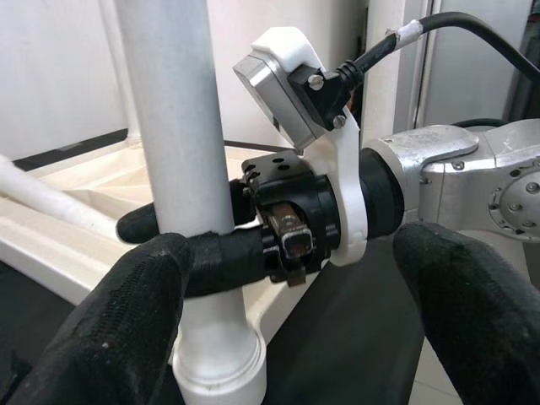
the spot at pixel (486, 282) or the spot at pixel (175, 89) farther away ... the spot at pixel (175, 89)
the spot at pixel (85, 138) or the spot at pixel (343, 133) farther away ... the spot at pixel (85, 138)
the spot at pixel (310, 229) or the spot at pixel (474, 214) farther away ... the spot at pixel (474, 214)
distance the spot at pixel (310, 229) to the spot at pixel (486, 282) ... 93mm
